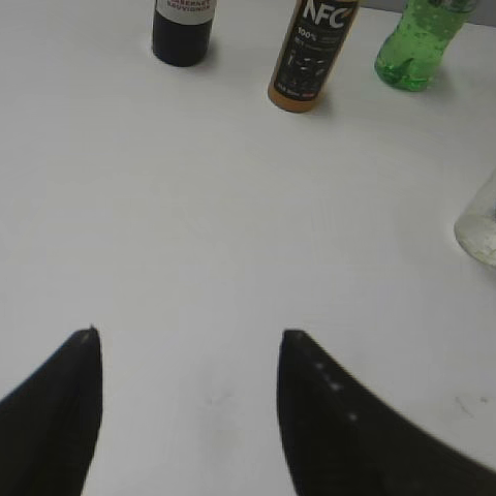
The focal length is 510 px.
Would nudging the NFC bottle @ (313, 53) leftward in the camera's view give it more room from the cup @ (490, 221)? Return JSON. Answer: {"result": "yes"}
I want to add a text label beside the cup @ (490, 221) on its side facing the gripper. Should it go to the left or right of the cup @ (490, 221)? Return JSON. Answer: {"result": "left"}
